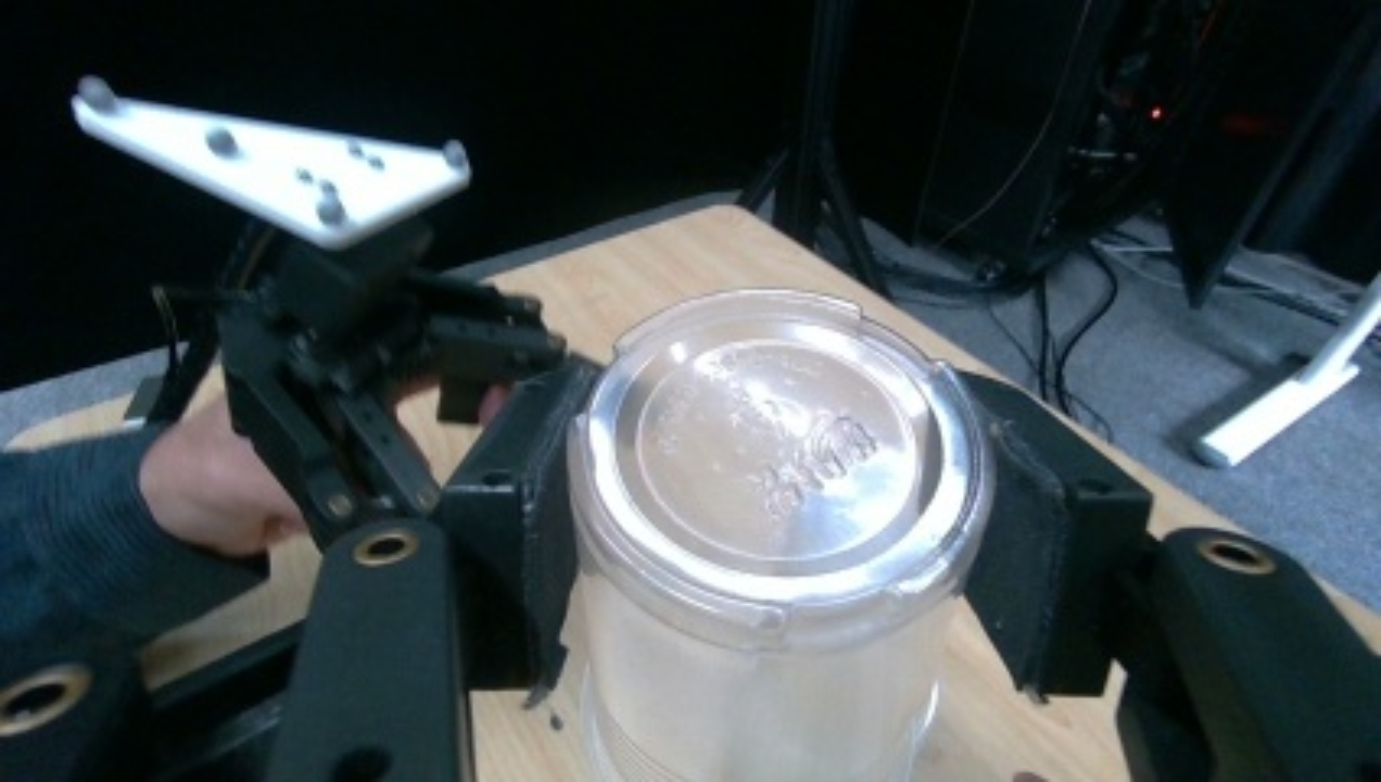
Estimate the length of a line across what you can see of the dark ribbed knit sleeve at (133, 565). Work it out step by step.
Actual span ≈ 8.0 cm
Edge pixels: (133, 434), (133, 637)
Apparent span = 637 - 434 = 203 px
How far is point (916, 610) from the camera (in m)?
0.072
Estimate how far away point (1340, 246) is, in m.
1.683
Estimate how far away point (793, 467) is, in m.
0.078
